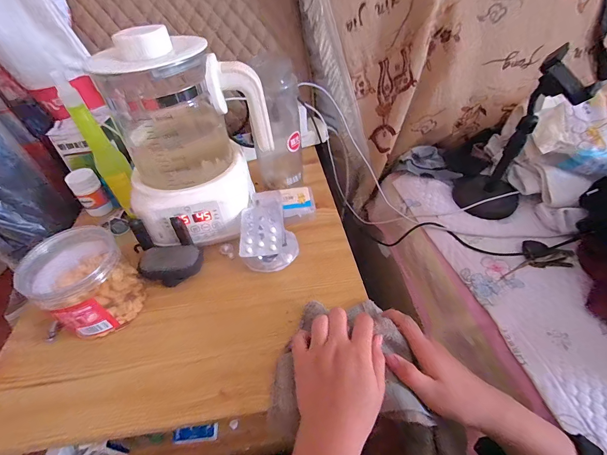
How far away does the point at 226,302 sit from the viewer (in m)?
0.381

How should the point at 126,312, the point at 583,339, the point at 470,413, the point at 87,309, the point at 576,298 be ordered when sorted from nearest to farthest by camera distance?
1. the point at 470,413
2. the point at 87,309
3. the point at 126,312
4. the point at 583,339
5. the point at 576,298

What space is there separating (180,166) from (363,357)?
30.1 cm

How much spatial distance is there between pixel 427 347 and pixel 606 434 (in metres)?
0.232

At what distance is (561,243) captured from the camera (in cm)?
50.8

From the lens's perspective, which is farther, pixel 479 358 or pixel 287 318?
pixel 479 358

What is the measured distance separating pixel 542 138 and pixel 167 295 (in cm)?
66.4

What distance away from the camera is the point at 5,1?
1.335 feet

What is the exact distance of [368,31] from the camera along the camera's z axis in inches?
22.43

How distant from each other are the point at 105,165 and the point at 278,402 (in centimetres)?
40.3

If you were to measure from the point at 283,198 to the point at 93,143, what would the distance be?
0.924 feet

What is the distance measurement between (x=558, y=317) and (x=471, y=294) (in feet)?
0.348

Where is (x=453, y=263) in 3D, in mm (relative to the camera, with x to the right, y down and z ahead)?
(252, 62, 517)

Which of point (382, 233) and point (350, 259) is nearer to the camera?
point (350, 259)

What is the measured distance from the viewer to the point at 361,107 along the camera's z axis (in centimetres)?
64.6

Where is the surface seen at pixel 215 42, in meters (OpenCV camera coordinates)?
(-0.177, -0.369, 0.604)

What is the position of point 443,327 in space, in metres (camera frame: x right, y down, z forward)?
(0.229, 0.166, 0.500)

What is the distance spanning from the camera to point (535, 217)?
1.846 feet

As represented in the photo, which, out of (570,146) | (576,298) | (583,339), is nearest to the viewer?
(583,339)

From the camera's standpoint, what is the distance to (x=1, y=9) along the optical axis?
0.411m

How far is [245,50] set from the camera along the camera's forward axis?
0.613 metres

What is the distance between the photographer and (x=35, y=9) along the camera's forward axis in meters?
0.422

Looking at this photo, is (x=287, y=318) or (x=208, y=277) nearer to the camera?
(x=287, y=318)
